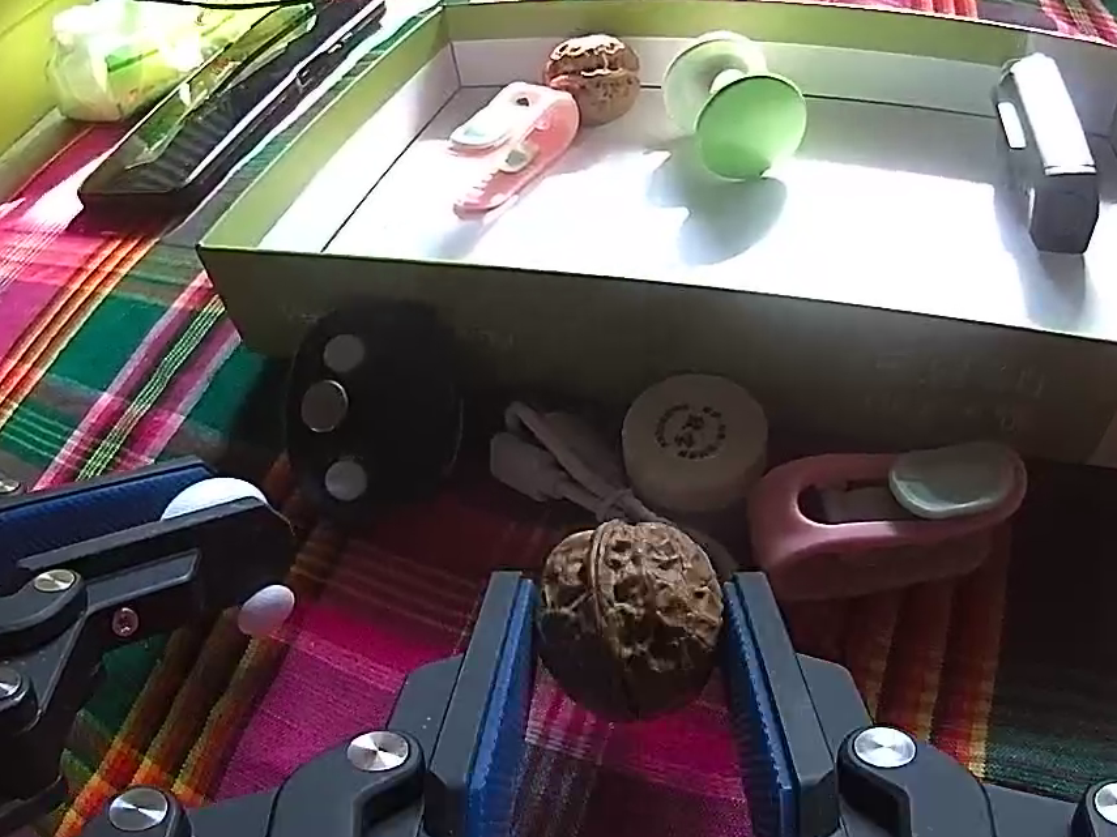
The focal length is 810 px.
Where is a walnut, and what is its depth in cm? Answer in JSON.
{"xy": [627, 615], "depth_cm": 10.7}
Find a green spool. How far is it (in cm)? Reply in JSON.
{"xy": [737, 102], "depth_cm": 20.8}
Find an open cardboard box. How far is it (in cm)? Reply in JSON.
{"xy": [755, 357], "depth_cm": 14.9}
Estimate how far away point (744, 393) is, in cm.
15.2
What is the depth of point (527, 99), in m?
0.24
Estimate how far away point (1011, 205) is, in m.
0.21
